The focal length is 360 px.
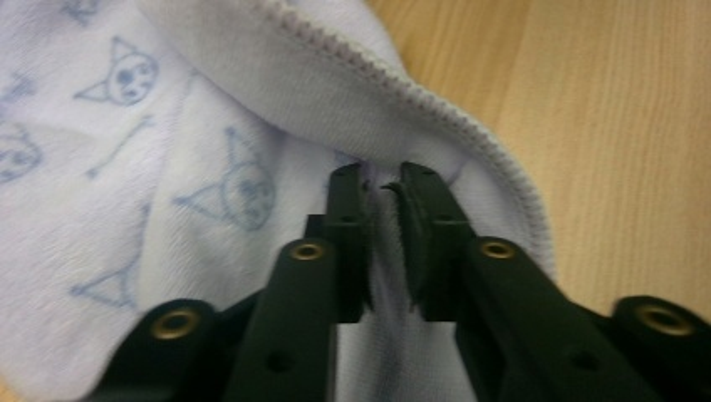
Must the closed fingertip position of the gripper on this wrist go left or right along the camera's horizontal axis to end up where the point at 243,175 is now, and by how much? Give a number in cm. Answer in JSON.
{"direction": "left", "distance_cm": 4.5}

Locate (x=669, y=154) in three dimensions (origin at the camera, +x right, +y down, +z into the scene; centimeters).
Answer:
(10.3, -1.5, 11.8)

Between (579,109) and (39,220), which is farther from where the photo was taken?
(579,109)

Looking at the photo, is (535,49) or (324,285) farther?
(535,49)

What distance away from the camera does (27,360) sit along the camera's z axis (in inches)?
3.55

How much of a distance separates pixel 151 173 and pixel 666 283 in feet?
0.509

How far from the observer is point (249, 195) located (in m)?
0.111

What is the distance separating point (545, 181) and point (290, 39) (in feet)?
0.288

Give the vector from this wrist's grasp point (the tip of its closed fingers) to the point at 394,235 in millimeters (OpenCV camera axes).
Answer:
(1, 3, -11)

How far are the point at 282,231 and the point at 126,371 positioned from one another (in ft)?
0.206

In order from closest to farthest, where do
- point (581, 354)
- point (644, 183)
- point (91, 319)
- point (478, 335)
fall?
point (581, 354) < point (478, 335) < point (91, 319) < point (644, 183)

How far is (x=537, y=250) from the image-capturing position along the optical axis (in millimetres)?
94

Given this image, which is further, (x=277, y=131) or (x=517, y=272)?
(x=277, y=131)

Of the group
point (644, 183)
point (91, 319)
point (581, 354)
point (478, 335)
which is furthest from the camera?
point (644, 183)

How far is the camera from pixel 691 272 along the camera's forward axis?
10.5cm

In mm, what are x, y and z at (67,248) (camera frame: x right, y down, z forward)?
(-79, 13, 100)

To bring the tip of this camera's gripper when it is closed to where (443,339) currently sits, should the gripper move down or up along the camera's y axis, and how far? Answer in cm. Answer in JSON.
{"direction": "down", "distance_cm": 2.8}

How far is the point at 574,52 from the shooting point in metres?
0.132

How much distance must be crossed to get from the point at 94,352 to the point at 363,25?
0.410ft

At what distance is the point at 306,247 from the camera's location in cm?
7.6

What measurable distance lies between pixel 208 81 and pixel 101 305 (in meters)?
0.077

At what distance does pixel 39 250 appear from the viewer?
9.9 cm

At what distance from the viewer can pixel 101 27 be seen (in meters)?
0.129

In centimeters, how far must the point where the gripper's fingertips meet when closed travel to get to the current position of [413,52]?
6.5

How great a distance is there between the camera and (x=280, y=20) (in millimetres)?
87

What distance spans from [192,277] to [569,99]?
134 mm

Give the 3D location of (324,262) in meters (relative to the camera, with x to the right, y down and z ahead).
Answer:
(-0.006, 0.012, 0.072)
